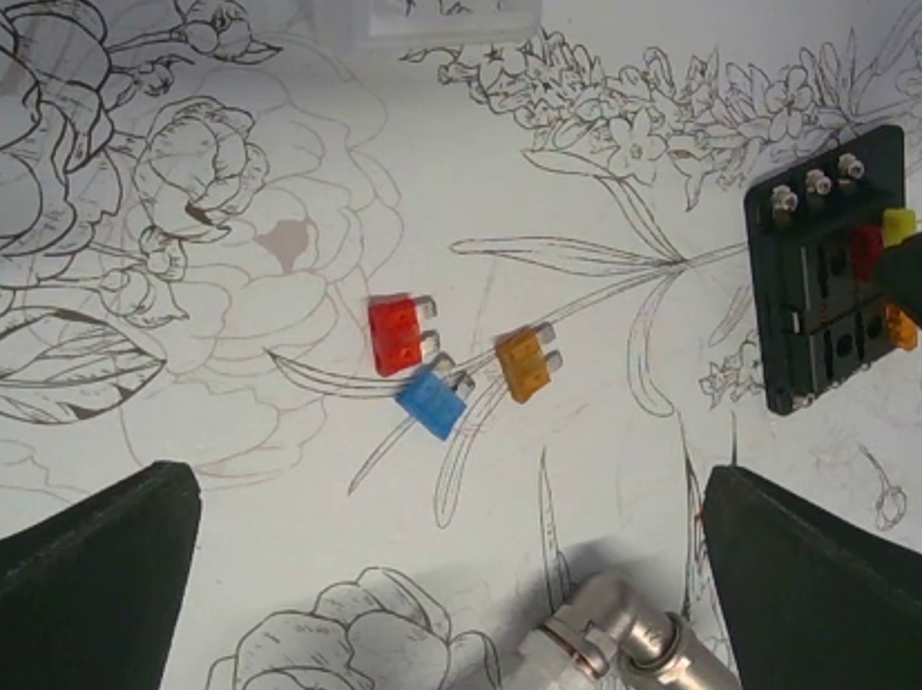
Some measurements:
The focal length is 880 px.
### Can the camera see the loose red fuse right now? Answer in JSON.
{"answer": true}

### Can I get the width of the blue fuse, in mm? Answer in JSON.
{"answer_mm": 18}

